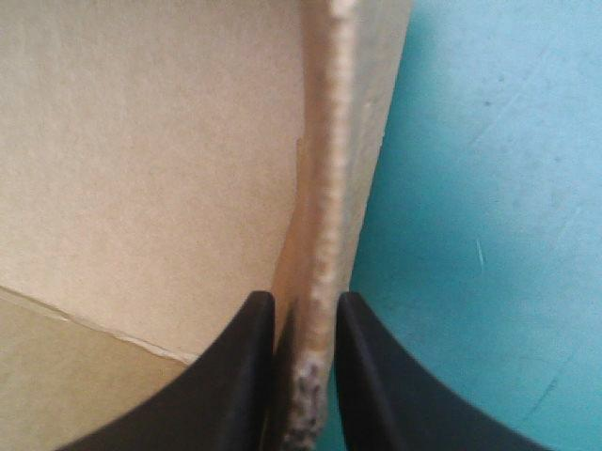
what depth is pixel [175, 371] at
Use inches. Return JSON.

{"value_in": 7.9}

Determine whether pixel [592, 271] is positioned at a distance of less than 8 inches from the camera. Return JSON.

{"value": true}

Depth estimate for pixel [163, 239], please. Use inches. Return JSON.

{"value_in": 8.0}

